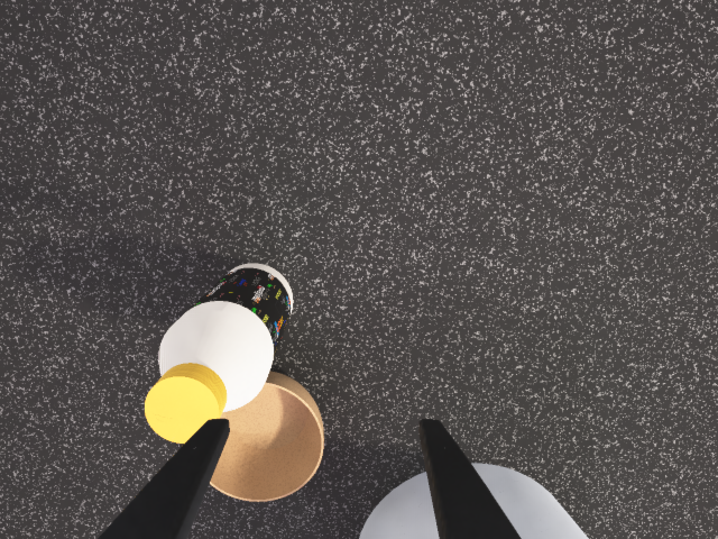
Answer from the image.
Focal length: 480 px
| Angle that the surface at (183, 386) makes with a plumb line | 90 deg |
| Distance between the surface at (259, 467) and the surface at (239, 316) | 17.3 cm |
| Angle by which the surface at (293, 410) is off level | 0 deg |
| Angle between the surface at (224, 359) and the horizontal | 65 deg |
